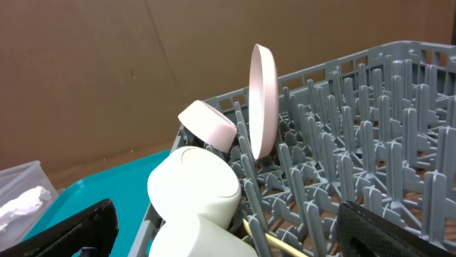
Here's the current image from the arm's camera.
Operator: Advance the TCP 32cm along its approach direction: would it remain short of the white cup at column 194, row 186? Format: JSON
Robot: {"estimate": false}
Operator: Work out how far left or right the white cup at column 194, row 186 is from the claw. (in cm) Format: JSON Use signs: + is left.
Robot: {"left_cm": 3.5}
